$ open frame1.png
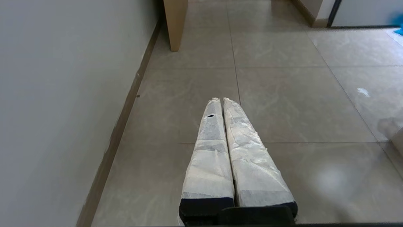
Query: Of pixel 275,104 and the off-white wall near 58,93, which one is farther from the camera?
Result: Pixel 275,104.
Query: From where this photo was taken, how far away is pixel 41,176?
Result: 0.569 m.
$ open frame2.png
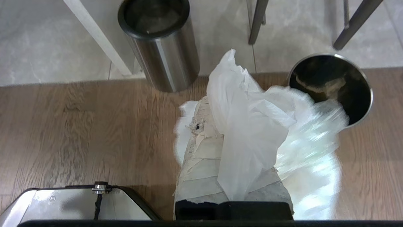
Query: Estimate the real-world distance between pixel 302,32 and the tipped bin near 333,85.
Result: 0.437 m.
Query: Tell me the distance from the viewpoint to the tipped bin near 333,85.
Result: 0.592 m.
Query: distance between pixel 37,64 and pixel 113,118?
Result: 0.463 m.
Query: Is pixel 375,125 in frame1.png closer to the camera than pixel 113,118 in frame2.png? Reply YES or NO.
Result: NO.
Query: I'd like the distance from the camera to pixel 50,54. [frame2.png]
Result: 0.945 m.
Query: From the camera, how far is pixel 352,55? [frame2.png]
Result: 0.875 m.
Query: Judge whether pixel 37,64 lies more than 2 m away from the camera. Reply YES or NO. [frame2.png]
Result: NO.
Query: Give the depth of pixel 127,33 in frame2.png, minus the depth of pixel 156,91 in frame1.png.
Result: -0.708 m.
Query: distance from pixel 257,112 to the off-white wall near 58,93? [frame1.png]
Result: 0.877 m.
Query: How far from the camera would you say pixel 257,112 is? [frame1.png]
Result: 1.132 m.
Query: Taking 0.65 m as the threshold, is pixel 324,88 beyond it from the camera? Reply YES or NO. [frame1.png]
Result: YES.
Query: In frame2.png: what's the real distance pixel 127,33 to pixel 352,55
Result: 0.886 m.
